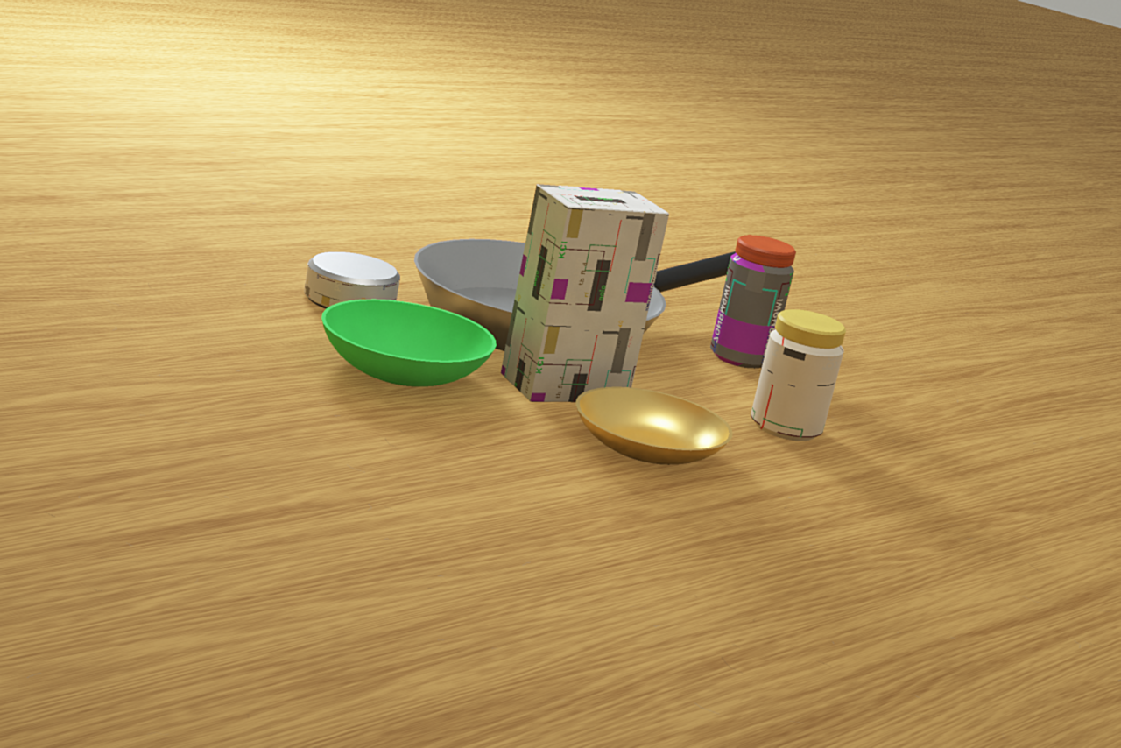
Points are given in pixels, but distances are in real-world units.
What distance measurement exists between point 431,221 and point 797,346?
600mm

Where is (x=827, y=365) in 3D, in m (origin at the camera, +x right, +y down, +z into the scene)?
(0.223, -0.007, 1.470)

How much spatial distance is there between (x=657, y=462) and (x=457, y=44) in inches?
72.75

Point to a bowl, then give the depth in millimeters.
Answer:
(652,425), 1446 millimeters

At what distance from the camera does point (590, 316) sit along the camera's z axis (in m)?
1.454

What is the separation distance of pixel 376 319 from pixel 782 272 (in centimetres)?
38.5

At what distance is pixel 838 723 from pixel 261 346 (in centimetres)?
63.2

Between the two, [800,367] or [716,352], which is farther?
[716,352]

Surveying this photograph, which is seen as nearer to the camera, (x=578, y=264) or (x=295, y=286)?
(x=578, y=264)

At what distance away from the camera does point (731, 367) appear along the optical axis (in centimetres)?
165.1

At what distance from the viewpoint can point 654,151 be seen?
2.529 meters

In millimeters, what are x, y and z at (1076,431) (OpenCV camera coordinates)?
(491, 55, 1668)

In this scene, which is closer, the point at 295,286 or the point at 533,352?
the point at 533,352

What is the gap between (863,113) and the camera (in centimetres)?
320.7

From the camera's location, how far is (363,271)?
1.597 metres

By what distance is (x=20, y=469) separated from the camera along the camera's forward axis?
1.158 meters

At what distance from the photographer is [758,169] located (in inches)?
100.28

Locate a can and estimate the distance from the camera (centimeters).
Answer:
[349, 278], 157.1 centimeters

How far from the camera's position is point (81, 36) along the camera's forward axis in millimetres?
2521
